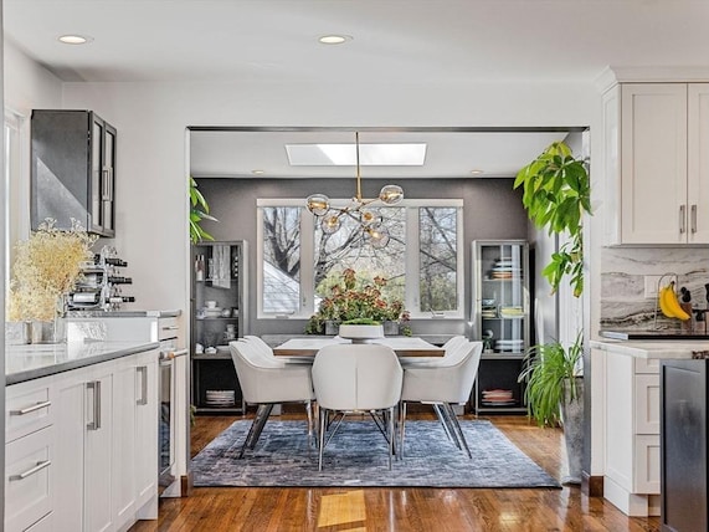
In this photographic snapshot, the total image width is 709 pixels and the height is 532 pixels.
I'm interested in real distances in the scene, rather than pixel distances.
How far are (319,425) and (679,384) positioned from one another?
305cm

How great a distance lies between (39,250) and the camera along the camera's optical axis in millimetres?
4212

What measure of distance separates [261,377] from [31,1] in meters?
3.15

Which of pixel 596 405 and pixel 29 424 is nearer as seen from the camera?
pixel 29 424

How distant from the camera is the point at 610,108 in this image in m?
5.23

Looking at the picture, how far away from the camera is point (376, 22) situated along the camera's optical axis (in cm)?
418

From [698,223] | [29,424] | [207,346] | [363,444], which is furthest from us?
[207,346]

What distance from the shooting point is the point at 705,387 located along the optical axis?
3.16m

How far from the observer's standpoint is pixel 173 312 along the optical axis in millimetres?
5010

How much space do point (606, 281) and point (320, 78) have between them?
2028 millimetres

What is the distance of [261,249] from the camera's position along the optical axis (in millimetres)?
9357

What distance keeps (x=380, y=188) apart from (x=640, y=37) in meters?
5.01

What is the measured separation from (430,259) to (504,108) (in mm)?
4173

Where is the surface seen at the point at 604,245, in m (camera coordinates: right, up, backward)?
(1.44, 0.12, -5.32)

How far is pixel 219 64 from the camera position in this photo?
4885 millimetres

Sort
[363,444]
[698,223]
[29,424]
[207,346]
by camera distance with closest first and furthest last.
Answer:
[29,424] < [698,223] < [363,444] < [207,346]

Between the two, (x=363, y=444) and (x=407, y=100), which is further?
(x=363, y=444)

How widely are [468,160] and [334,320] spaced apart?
78.3 inches

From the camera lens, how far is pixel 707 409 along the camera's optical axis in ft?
10.4

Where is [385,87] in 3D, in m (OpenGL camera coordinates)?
(0.18, 1.03, -5.31)

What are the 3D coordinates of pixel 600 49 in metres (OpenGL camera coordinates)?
(1.24, 1.10, -4.65)

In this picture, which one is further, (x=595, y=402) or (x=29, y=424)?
(x=595, y=402)

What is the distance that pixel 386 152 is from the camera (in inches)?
336
